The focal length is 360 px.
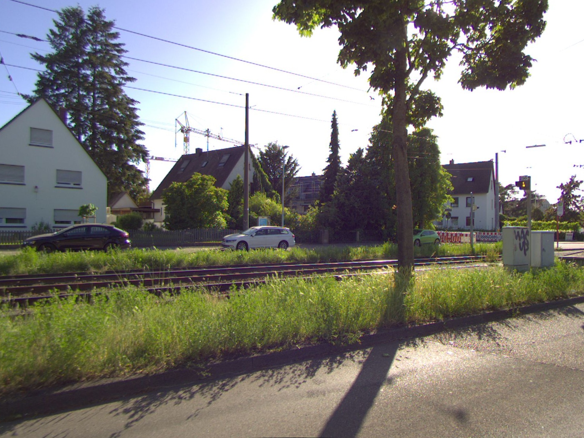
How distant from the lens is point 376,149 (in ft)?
120

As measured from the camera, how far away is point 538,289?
701cm

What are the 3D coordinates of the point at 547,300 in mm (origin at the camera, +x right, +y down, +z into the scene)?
(4927, 1515, 6860)

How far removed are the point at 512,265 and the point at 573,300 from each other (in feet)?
6.78

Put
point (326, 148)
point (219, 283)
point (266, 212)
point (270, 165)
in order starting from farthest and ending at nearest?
point (270, 165) > point (326, 148) > point (266, 212) > point (219, 283)

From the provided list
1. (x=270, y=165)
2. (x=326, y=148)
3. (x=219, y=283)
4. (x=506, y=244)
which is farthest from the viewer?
(x=270, y=165)

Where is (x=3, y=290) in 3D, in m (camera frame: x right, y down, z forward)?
(-6.33, 1.51, 7.93)

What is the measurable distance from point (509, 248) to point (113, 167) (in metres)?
44.3

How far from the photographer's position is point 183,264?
1216 centimetres

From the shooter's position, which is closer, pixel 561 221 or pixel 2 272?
pixel 2 272

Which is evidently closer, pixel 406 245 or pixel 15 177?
pixel 406 245

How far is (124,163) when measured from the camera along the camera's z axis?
151ft

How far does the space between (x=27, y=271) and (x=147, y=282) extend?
145 inches

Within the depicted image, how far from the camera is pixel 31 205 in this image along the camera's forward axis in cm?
2488

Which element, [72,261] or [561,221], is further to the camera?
[561,221]

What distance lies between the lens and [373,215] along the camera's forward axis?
106 ft

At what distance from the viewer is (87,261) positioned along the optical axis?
11.1 m

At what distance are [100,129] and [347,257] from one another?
4131 cm

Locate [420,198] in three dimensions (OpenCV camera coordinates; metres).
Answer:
(12.28, -1.91, 34.18)

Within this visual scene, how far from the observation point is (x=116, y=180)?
44.4 metres

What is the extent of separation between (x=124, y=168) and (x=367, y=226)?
30958mm

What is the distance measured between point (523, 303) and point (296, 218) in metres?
27.0

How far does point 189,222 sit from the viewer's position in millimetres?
25491
